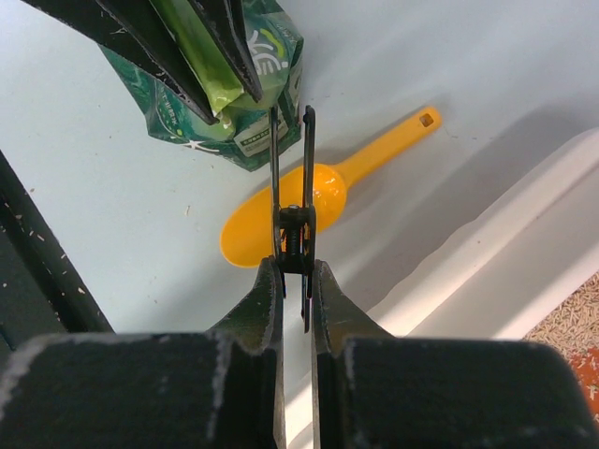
> What's the camera's distance to point (270, 212) in centimetres? A rough figure will do.
33
> Is the thin black clip @ (296, 228) nearer the camera than point (321, 132), or is it the reverse?
thin black clip @ (296, 228)
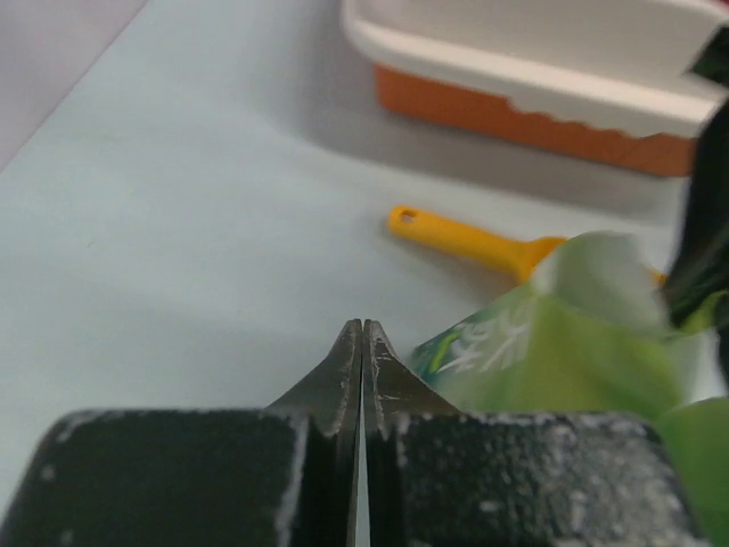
> What's the camera's distance to point (400, 60) in centimetres? A rough figure will do.
33
> Is the bag @ (547, 342) nearer the camera than point (565, 58), or is it the reverse?
bag @ (547, 342)
